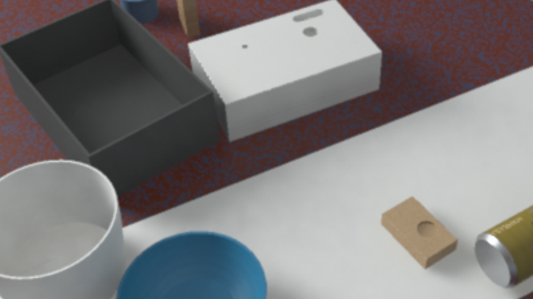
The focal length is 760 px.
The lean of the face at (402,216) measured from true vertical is 90°.
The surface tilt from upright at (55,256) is 90°.
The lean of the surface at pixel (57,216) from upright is 8°.
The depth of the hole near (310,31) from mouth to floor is 0.007 m.
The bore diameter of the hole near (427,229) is 0.019 m.
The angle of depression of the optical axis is 47°.
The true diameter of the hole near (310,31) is 0.018 m.
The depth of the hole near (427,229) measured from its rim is 0.003 m.
